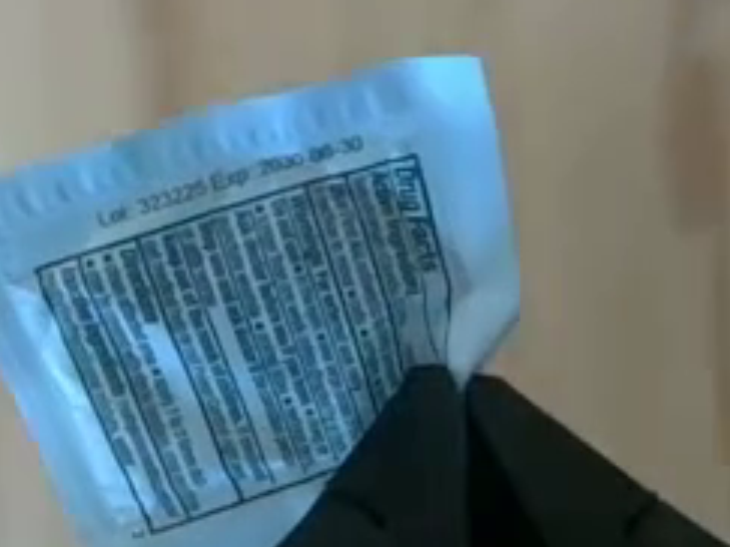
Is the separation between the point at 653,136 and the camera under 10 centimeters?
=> no
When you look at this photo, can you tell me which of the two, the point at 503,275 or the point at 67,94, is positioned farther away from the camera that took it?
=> the point at 67,94
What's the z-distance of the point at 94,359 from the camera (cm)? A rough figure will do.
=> 11 centimeters
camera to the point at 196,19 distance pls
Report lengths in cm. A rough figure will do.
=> 20 centimeters
